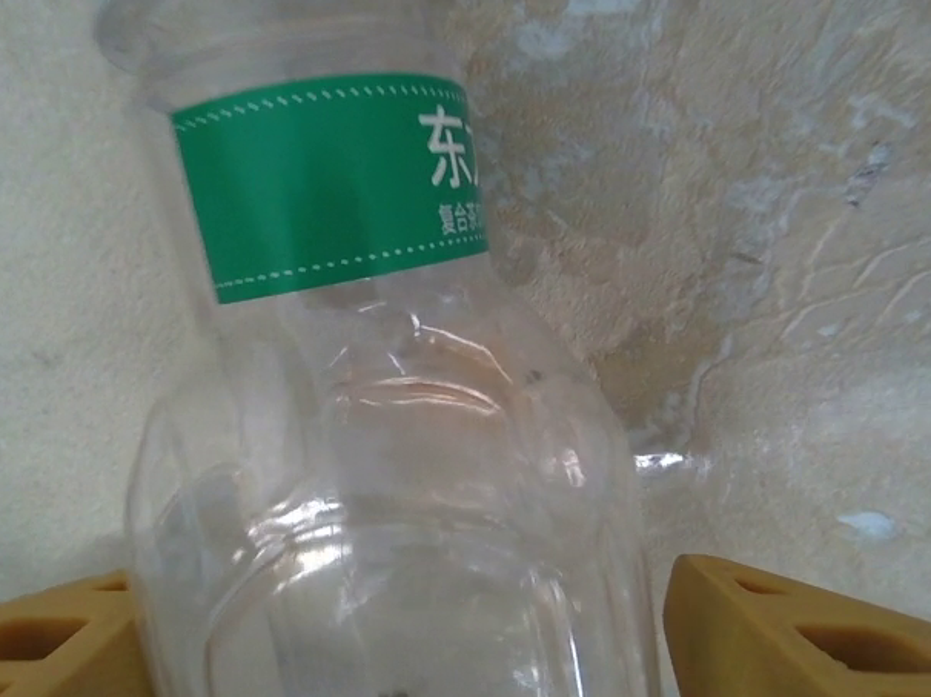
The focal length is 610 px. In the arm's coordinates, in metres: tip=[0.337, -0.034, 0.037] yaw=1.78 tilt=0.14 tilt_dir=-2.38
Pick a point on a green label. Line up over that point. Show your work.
Green label: at (332, 180)
Going straight down, the gripper lands at: (450, 489)
Offset right in the picture ≈ -0.012 m
Offset up in the picture ≈ 0.061 m
Picture right, in the arm's axes = (cos(yaw), sin(yaw)) = (cos(1.78), sin(1.78)) = (-0.208, 0.978)
Picture up, in the arm's axes = (-sin(yaw), cos(yaw)) = (-0.978, -0.208)
Move = offset right × picture right + offset up × picture up = -0.012 × (-0.208, 0.978) + 0.061 × (-0.978, -0.208) = (-0.057, -0.024) m
Goal = tip + move = (0.337, -0.034) + (-0.057, -0.024) = (0.280, -0.058) m
Distance to move = √((-0.057)² + (-0.024)²) = 0.062 m
Lined up before the move (within 0.02 m)? 0.062 ≥ 0.02, so no
